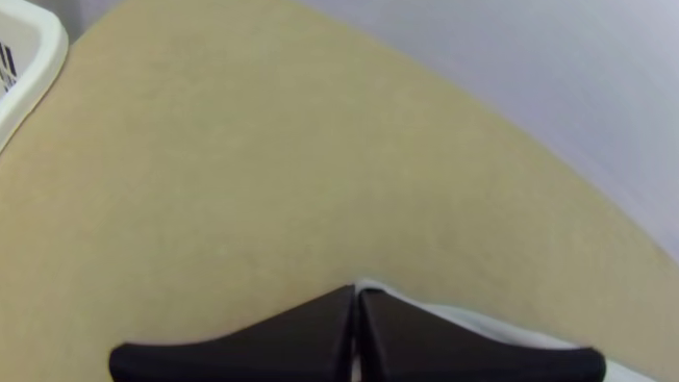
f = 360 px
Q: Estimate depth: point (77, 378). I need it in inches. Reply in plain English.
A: From where the picture was taken, point (77, 378) is about 4.5 in away.
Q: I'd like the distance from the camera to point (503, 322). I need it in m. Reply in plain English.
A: The range from the camera to point (503, 322) is 0.191 m.
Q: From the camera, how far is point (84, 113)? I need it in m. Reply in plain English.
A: Seen from the camera, point (84, 113) lies at a depth of 0.168 m.
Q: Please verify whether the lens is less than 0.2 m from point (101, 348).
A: Yep
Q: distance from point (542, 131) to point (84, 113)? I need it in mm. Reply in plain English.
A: Point (542, 131) and point (84, 113) sit about 466 mm from each other.
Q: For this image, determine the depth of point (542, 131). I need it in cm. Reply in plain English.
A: The camera sees point (542, 131) at a depth of 39.9 cm.
